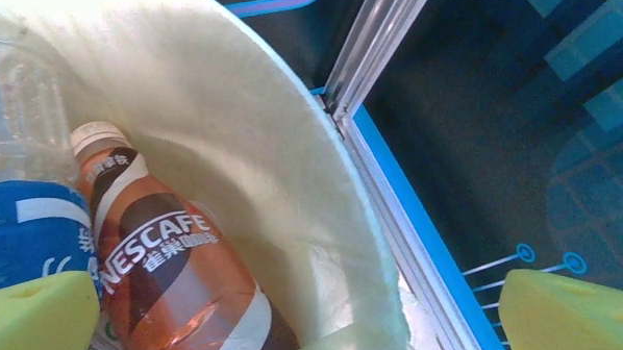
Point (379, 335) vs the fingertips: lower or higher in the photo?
lower

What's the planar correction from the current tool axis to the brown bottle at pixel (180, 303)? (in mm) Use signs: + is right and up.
(-42, -48)

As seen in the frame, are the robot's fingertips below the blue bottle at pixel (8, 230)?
yes

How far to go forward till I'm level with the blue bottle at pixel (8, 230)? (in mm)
36

